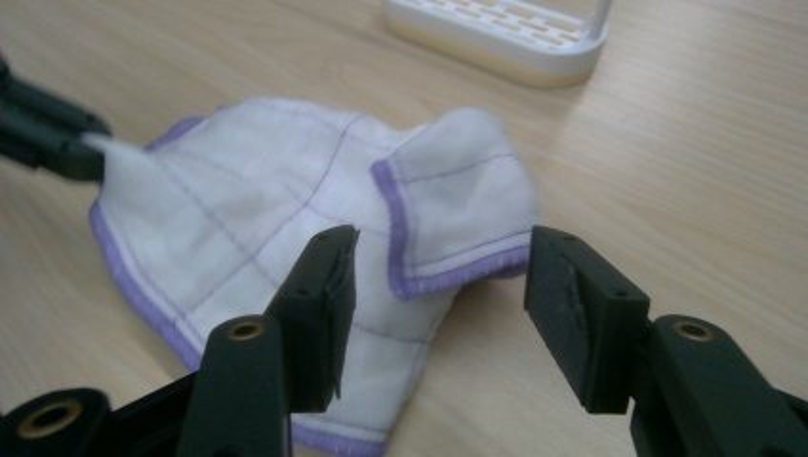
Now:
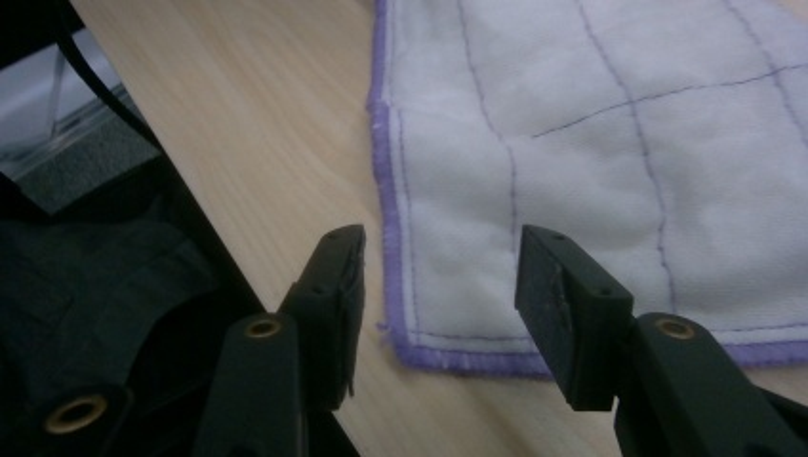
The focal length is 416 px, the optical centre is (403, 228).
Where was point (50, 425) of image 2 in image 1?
on the gripper
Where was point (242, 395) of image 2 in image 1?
on the gripper
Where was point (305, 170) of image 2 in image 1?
[68, 306]
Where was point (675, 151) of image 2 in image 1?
hidden
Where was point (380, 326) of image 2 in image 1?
hidden
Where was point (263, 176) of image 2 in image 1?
[31, 317]
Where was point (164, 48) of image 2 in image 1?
out of view
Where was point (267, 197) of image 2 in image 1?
[32, 334]
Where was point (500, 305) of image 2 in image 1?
hidden
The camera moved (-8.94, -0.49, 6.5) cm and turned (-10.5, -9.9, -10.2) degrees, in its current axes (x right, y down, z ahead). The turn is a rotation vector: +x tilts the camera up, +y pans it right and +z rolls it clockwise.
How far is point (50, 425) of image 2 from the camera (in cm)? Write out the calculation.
Same point in image 1: it moves with the camera, so can't triangulate
Depth ≈ 5.0 cm
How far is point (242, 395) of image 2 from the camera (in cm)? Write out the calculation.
Same point in image 1: it moves with the camera, so can't triangulate
Depth ≈ 5.2 cm
